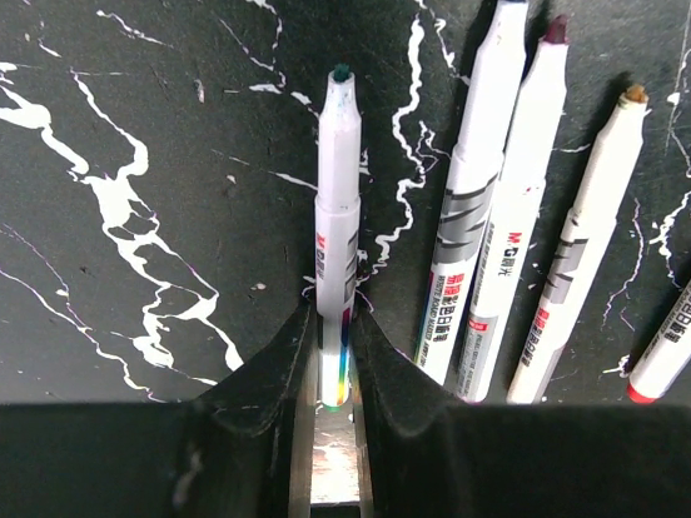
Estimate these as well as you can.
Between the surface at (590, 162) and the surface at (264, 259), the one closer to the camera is the surface at (590, 162).
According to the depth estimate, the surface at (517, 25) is 8 cm from the camera.
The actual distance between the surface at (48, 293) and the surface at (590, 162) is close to 15 cm.
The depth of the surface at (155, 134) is 10 cm.
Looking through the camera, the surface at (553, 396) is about 18 cm away.
